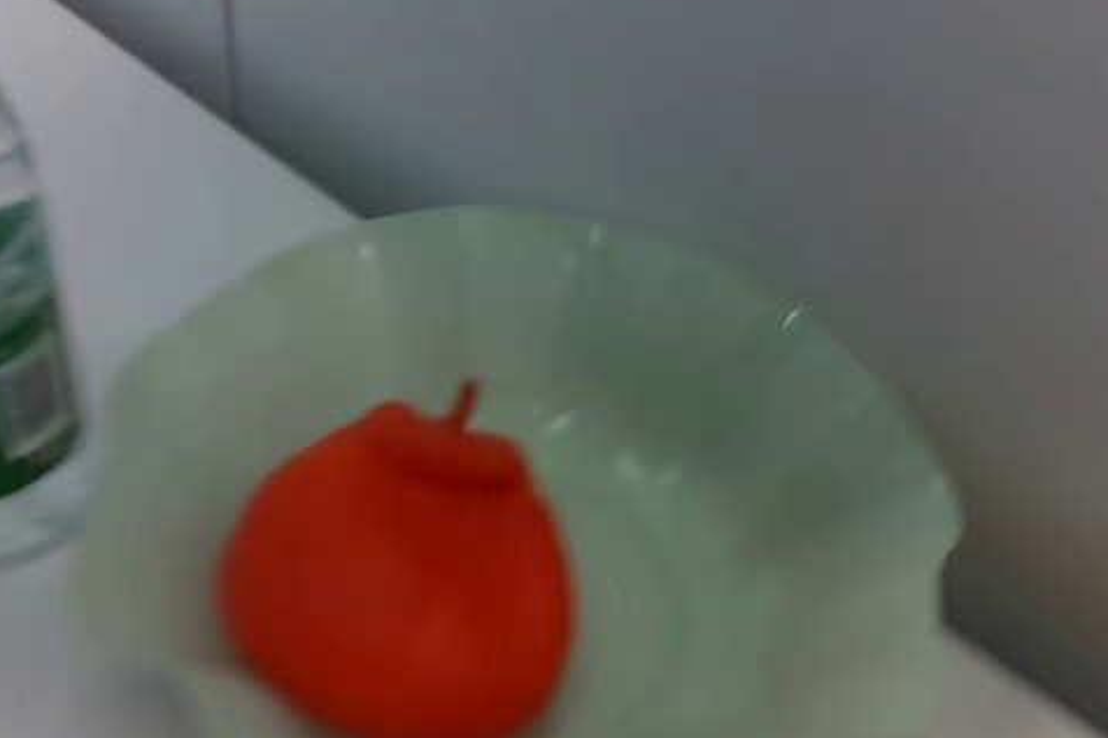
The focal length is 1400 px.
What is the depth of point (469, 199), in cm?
49.5
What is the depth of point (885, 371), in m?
0.42
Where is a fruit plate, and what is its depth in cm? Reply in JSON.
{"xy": [760, 515], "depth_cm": 41.0}
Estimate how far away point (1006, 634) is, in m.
0.44
